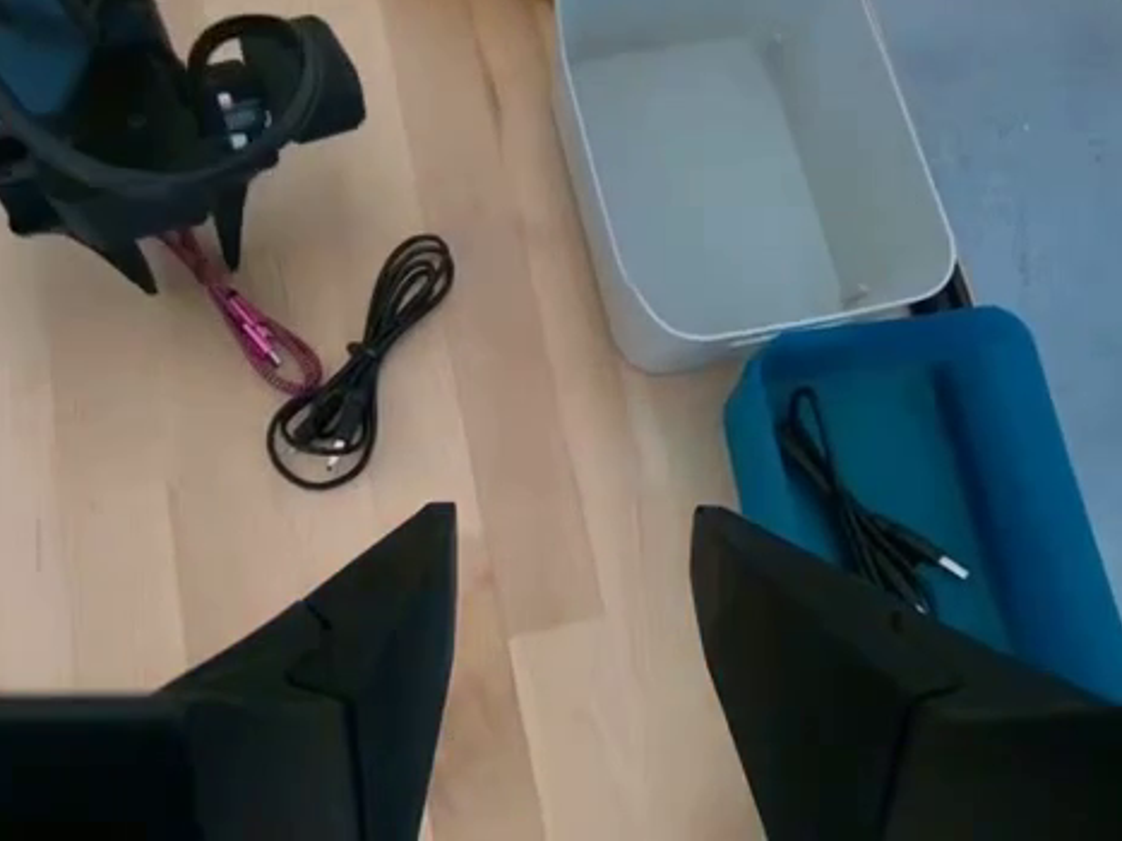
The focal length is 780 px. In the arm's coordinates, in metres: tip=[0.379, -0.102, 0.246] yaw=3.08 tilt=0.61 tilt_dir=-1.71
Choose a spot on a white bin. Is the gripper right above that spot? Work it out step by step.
White bin: at (753, 179)
Spot straight below the gripper: (498, 585)
Gap right in the image ≈ 0.132 m
Gap up in the image ≈ 0.210 m
Image right, in the arm's axes = (cos(yaw), sin(yaw)) = (cos(3.08), sin(3.08)) = (-0.998, 0.062)
Image up, in the arm's axes = (-sin(yaw), cos(yaw)) = (-0.062, -0.998)
Move = gap right · image right + gap up · image up = 0.132 · (-0.998, 0.062) + 0.210 · (-0.062, -0.998) = (-0.145, -0.201) m
Target = tip + move = (0.379, -0.102) + (-0.145, -0.201) = (0.234, -0.303) m
Length of the move = √((-0.145)² + (-0.201)²) = 0.248 m
Lined up (within 0.02 m)? 0.248 ≥ 0.02, so no
